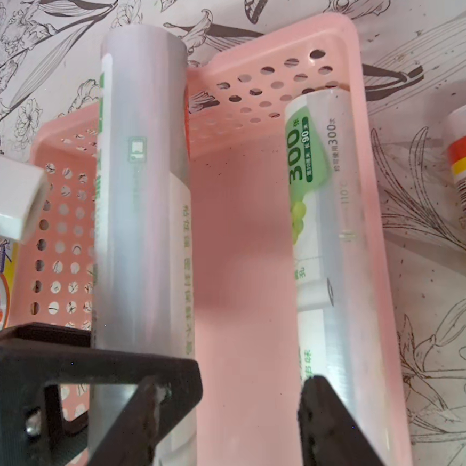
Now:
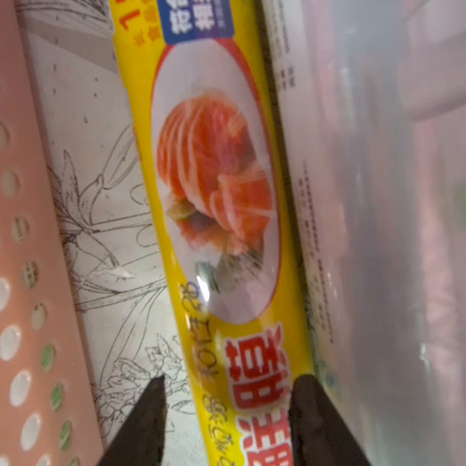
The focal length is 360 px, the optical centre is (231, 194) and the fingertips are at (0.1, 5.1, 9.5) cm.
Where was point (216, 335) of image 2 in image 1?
out of view
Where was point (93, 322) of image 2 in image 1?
[420, 455]
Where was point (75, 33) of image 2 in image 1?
[418, 242]
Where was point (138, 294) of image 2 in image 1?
[465, 437]
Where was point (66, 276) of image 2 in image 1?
[404, 410]
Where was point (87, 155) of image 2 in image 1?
[423, 319]
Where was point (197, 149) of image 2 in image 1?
out of view
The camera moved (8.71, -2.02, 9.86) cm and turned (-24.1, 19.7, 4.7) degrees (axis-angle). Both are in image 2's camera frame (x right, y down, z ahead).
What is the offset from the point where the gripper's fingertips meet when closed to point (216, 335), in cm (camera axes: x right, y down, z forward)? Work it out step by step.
In image 1: out of view, so can't triangulate
Depth by eye: about 9.8 cm
Right of the camera: about -0.4 cm
Down from the camera: about 3.6 cm
From the fingertips = (right, down, depth) - fingertips = (-0.4, 3.6, 9.8) - (0.1, 5.1, 9.5) = (-0.5, -1.5, 0.3) cm
Between the fingers? maybe
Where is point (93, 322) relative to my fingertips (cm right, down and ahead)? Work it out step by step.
In image 1: (420, 455)
Lens distortion: small
With the camera's turn undone = (420, 455) rotated by (24.1, -19.7, -4.7) degrees = (273, 248)
Disparity in x = 273 - 93 = 180 px
Pixels from centre = 273 - 231 = 42 px
Depth = (focal length * move right - pixels from centre * move ahead) / disparity = (360 * 8.71 - 42 * 9.86) / 180 = (3135.6 - 414.12) / 180 = 2721.48 / 180 = 15.1 cm
Right of the camera: about -5.9 cm
Down from the camera: about 5.1 cm
From the fingertips = (right, down, depth) - fingertips = (-5.9, 5.1, 15.1) - (0.1, 5.1, 9.5) = (-6.0, 0.0, 5.6) cm
Between the fingers? no
